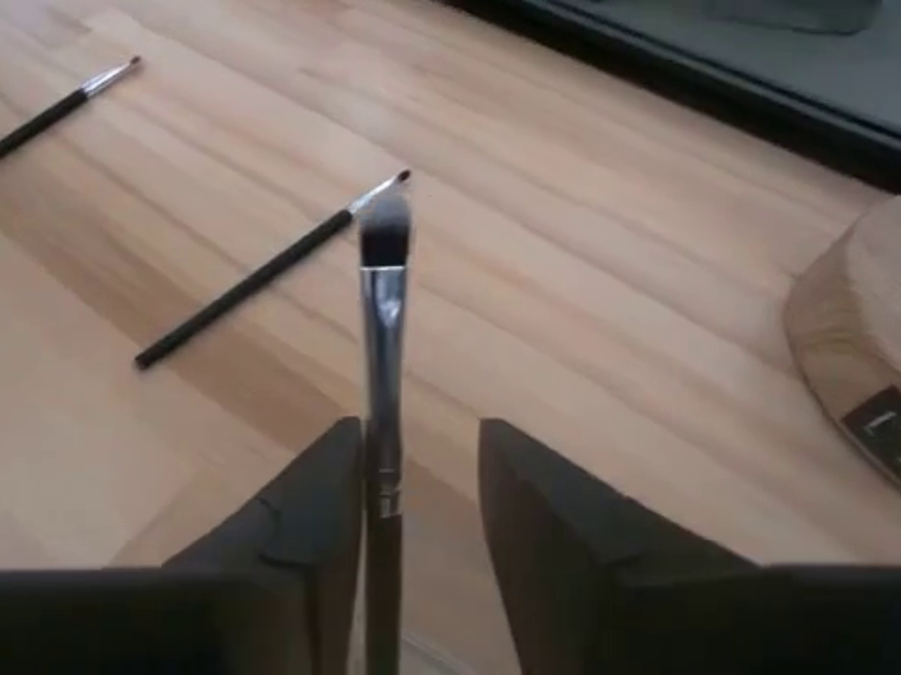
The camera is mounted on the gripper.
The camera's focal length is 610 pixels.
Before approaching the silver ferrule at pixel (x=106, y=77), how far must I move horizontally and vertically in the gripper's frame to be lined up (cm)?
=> 14.4 cm left / 7.3 cm up
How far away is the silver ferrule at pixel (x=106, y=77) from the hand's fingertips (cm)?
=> 29.1 cm
